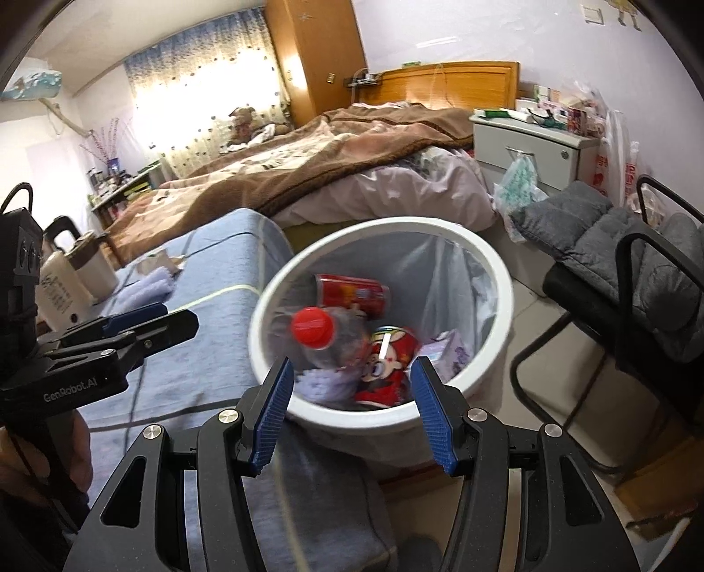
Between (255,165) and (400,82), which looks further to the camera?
(400,82)

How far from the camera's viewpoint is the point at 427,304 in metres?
0.33

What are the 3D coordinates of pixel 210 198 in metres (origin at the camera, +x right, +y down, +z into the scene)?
(-0.394, -0.276, 0.658)

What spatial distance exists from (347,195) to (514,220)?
449mm

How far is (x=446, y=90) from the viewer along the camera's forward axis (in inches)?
42.61

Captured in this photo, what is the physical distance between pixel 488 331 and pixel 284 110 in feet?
9.55

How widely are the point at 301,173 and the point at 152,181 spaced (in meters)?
2.17

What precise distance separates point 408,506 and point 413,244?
0.53m

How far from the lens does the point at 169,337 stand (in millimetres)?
131

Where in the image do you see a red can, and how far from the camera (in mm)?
(352, 293), 301 mm

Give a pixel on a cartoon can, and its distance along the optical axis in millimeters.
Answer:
(387, 365), 255 millimeters

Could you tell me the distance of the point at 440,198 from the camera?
78.3cm

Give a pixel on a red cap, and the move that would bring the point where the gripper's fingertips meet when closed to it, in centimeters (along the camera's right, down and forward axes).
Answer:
(313, 327), offset (-2.8, -1.3, 7.2)

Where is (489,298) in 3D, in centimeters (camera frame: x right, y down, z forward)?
(12.6, 0.2, 22.4)

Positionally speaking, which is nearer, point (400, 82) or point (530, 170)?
point (530, 170)

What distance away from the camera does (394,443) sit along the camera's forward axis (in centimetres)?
19.2

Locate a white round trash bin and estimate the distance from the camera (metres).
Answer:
(493,264), 0.213 metres

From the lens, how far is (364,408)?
24.2 centimetres

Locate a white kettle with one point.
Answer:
(74, 282)

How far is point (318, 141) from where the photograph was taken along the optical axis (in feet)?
4.70

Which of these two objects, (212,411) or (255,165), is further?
(255,165)

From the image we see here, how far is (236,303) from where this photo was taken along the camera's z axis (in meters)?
0.28

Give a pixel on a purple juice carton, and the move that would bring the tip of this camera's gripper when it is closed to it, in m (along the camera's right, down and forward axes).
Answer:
(446,352), offset (0.089, 0.016, 0.109)
